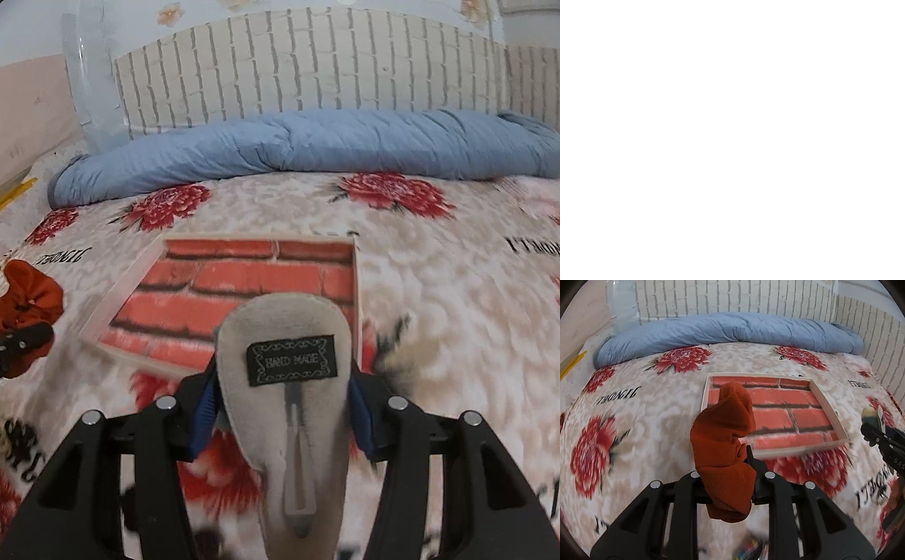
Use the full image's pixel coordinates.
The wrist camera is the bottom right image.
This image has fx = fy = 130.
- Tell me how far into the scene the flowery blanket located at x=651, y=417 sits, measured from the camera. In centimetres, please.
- It's about 28.8 cm away.
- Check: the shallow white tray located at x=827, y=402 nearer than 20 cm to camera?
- No.
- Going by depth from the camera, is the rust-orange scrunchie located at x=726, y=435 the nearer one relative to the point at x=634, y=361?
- Yes.
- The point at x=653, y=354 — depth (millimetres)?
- The point at x=653, y=354 sits about 562 mm away.
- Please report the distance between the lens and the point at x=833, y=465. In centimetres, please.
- 22.2 cm from the camera.
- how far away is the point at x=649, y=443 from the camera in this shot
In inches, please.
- It's about 9.5 in away.
